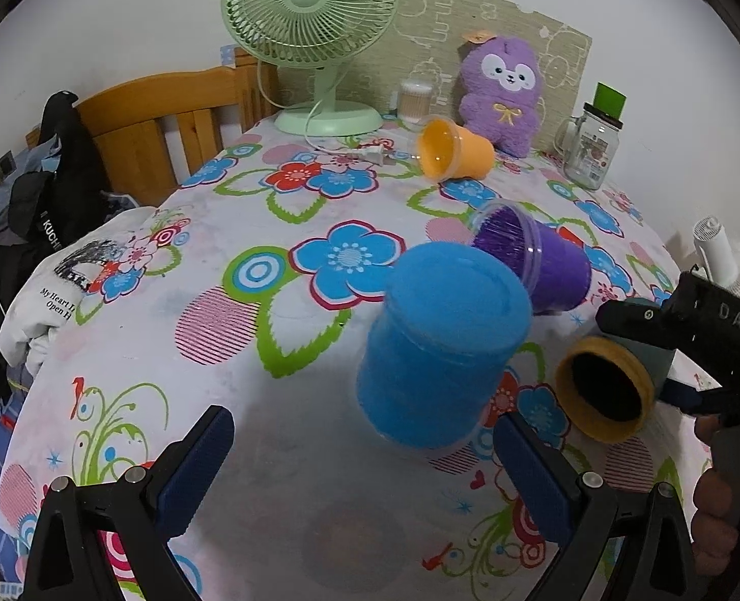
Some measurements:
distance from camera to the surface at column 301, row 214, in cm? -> 26.5 cm
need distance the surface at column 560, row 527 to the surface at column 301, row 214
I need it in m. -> 0.273 m
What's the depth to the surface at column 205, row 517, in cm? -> 10.7 cm
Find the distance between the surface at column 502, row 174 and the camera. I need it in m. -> 0.374 m
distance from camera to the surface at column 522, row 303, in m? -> 0.102 m
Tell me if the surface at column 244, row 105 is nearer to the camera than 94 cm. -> yep
